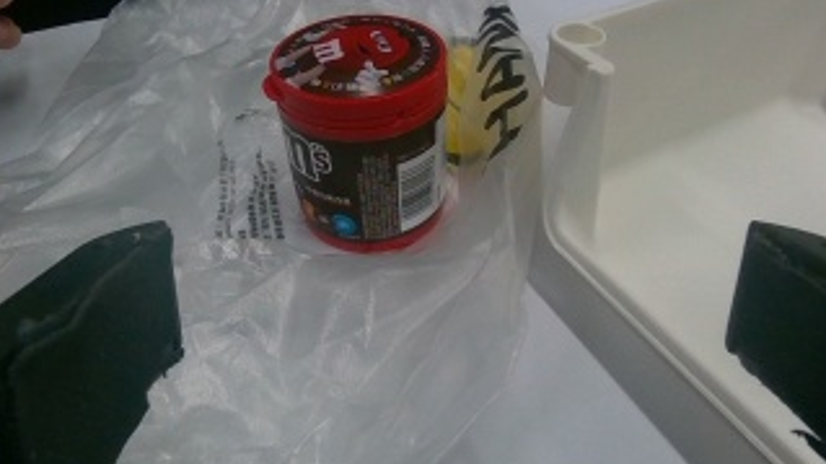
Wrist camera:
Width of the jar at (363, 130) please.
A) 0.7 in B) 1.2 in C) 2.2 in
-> C) 2.2 in
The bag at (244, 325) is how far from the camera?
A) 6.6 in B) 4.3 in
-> A) 6.6 in
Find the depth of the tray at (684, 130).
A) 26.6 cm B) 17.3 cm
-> A) 26.6 cm
